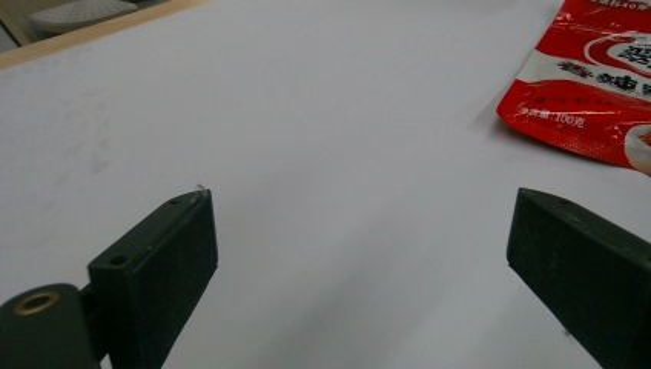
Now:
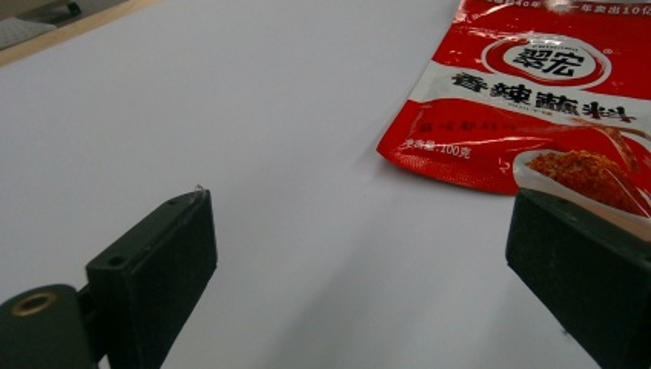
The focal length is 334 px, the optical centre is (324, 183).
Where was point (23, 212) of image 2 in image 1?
[185, 131]
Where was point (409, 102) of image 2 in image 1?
[517, 81]
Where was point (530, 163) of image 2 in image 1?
[643, 136]
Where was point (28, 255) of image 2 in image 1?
[195, 163]
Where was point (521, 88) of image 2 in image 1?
[627, 79]
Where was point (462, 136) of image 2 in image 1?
[577, 107]
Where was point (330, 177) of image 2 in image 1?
[448, 133]
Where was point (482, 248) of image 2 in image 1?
[592, 203]
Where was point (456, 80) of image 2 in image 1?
[563, 67]
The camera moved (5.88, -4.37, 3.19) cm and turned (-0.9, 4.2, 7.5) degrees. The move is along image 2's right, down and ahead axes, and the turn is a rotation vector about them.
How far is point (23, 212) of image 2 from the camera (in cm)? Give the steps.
In image 1: (185, 131)
Lens distortion: small
Corrected for the turn = (185, 131) rotated by (0.9, -4.2, -7.5) degrees = (149, 145)
Disparity in x = 149 - 23 = 126 px
Pixels from centre = 149 - 324 = -175 px
Depth = (focal length * move right - pixels from centre * move ahead) / disparity = (334 * 5.88 - (-175) * 3.19) / 126 = (1963.92 - (-558.25)) / 126 = 2522.17 / 126 = 20.0 cm
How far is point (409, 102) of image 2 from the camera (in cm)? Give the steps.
In image 1: (517, 81)
Lens distortion: small
Corrected for the turn = (517, 81) rotated by (0.9, -4.2, -7.5) degrees = (472, 57)
Disparity in x = 472 - 409 = 63 px
Pixels from centre = 472 - 324 = 148 px
Depth = (focal length * move right - pixels from centre * move ahead) / disparity = (334 * 5.88 - 148 * 3.19) / 63 = (1963.92 - 472.12) / 63 = 1491.8 / 63 = 23.7 cm
